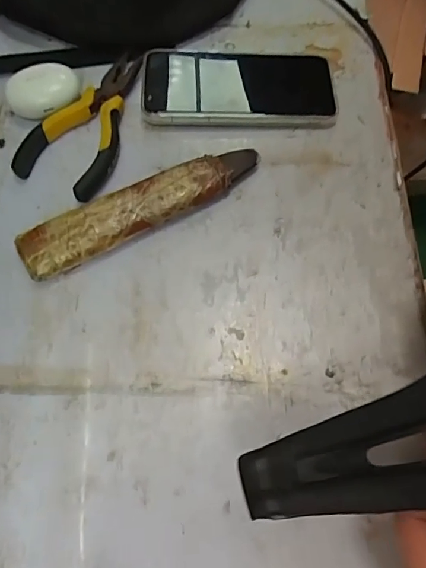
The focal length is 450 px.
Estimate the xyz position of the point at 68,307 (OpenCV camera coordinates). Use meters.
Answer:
(-0.099, 0.016, 0.309)

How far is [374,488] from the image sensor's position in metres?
0.20

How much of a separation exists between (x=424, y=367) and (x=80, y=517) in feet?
0.76

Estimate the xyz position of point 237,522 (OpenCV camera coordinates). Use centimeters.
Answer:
(1.4, 13.4, 25.5)

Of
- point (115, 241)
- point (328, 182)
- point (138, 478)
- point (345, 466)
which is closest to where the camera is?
point (345, 466)

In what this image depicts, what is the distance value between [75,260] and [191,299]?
8.5 cm

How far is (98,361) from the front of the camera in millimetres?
294

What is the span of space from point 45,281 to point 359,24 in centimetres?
38.3

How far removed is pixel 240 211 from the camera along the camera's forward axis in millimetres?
345

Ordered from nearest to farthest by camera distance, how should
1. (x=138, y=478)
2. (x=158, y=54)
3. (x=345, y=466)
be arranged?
(x=345, y=466) < (x=138, y=478) < (x=158, y=54)

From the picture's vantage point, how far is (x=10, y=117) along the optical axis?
14.95 inches

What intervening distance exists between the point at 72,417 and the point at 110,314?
70 mm

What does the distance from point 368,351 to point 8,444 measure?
23.3cm

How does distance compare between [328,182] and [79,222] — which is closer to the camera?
[79,222]

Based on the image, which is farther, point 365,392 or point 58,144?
point 58,144

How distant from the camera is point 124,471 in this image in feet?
0.87

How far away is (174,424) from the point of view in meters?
0.28

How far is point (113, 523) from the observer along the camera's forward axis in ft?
0.83

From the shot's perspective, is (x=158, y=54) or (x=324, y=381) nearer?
(x=324, y=381)

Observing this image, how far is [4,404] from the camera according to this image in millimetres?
281

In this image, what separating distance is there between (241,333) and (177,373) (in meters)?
0.05

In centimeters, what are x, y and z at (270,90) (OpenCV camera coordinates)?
(5.3, -18.0, 42.0)

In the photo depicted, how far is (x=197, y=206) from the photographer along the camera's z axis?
34.0cm
